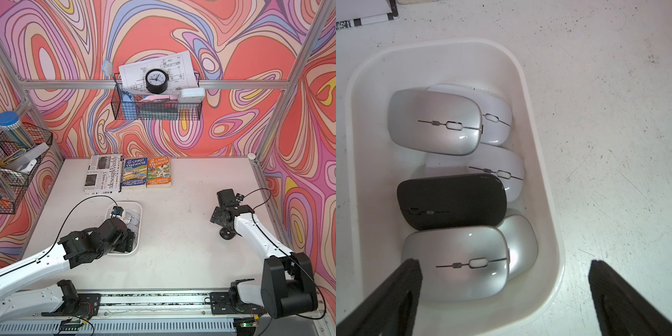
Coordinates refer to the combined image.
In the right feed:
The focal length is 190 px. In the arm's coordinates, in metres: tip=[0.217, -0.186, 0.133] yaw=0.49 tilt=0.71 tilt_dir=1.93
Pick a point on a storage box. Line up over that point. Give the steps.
Storage box: pixel (372, 180)
Where the gripper would land: (502, 247)
Error right in the picture ≈ -0.120 m
Error up in the picture ≈ 0.055 m
Picture right, in the arm's axes = (cos(yaw), sin(yaw)) = (cos(0.49), sin(0.49)) = (0.882, 0.471)
Picture up, in the arm's axes = (-sin(yaw), cos(yaw)) = (-0.471, 0.882)
Move = error right * picture right + error up * picture up = -0.120 * (0.882, 0.471) + 0.055 * (-0.471, 0.882) = (-0.132, -0.008) m
Goal = tip + move = (0.217, -0.186) + (-0.132, -0.008) = (0.085, -0.194) m
Length of the move = sqrt((-0.132)^2 + (-0.008)^2) = 0.132 m
Lined up to begin with (within 0.02 m)? 0.132 >= 0.02, so no
